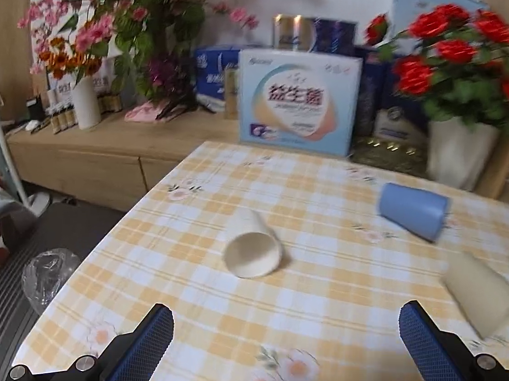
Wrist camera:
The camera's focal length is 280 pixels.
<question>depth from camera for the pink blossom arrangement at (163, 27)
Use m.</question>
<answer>Approx. 0.68 m</answer>
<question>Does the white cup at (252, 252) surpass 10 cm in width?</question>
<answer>No</answer>
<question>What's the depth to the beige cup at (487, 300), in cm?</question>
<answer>Approx. 25 cm</answer>
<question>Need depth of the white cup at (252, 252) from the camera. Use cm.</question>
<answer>Approx. 32 cm</answer>
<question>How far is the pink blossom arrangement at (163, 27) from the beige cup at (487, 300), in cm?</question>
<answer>Approx. 104 cm</answer>
